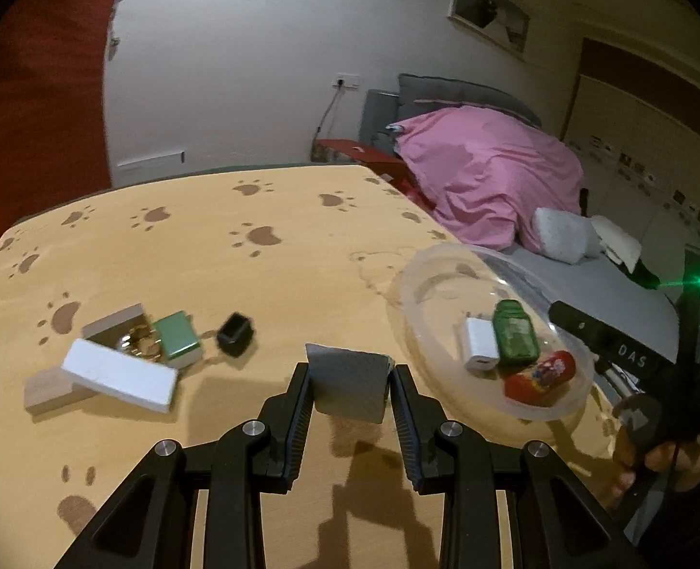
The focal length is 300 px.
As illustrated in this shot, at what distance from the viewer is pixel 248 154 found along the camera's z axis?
1.55 m

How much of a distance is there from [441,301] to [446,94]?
186.4cm

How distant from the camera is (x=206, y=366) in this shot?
20.0cm

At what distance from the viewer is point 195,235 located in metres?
0.32

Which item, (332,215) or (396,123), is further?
(396,123)

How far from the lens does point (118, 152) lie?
3.735ft

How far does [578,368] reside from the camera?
240 millimetres

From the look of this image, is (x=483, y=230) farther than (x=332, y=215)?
Yes

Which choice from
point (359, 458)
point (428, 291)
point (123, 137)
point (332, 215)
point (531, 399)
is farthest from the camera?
point (123, 137)

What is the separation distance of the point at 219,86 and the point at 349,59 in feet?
2.54

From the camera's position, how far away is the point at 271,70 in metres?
1.29

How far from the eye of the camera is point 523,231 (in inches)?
45.47

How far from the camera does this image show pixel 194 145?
1364 millimetres

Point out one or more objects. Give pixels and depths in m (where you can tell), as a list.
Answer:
- clear bowl (415,277)
- white box (121,374): 0.151 m
- counter (253,267): 0.294 m
- green box (176,340): 0.189 m
- black cube (235,335): 0.202 m
- grey block (46,389)

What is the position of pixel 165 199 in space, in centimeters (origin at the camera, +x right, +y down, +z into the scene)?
(-27.6, -13.0, 37.3)

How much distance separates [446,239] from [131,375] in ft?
1.34

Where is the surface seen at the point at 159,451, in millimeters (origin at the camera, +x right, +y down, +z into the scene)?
(-53, 46, 61)

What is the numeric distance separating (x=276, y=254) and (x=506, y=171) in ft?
3.82
